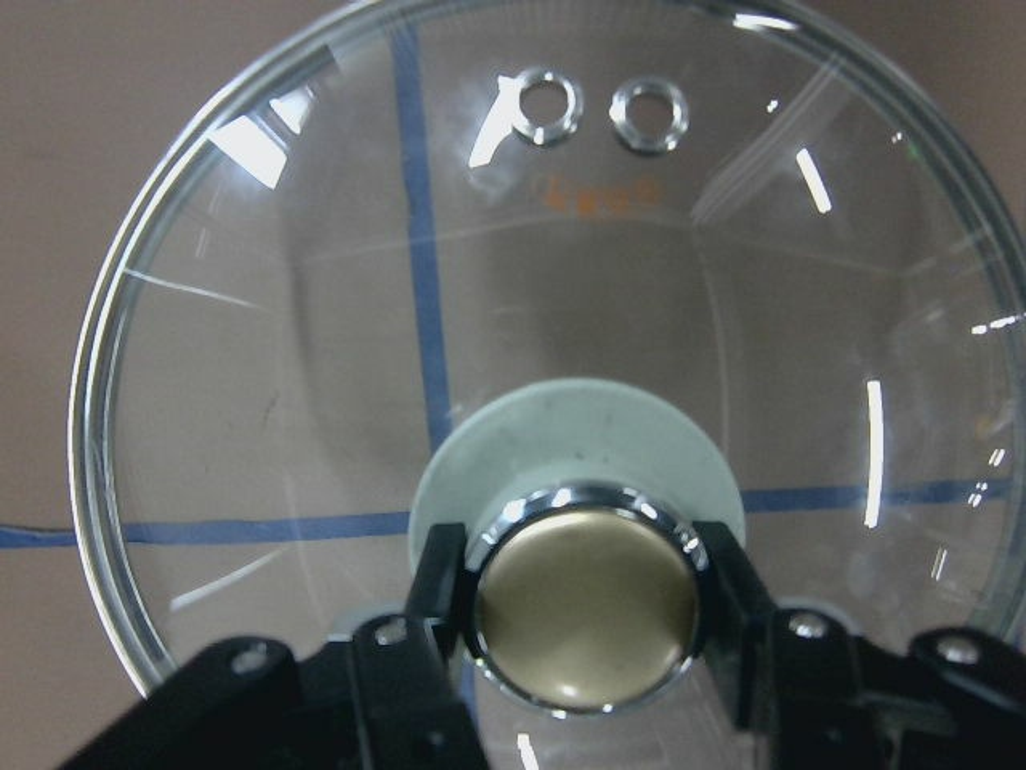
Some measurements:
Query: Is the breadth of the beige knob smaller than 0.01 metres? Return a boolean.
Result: false
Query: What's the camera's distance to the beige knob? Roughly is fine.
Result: 0.12 metres
